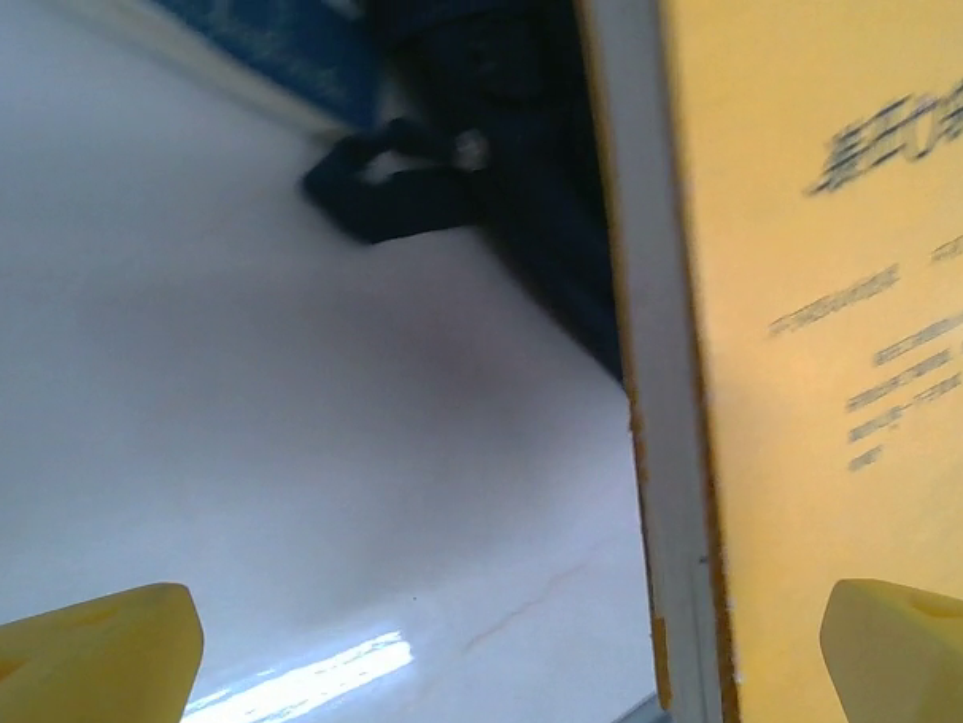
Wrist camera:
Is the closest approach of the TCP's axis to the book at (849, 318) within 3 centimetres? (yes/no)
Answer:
No
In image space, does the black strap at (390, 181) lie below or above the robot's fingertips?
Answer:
Above
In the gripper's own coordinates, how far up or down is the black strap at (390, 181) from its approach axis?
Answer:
3.8 centimetres up
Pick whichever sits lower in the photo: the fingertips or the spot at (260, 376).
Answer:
The fingertips
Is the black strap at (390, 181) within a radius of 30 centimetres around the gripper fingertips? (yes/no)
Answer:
Yes
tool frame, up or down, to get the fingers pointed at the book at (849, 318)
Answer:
Up
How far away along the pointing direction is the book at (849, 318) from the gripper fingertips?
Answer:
3.8 centimetres
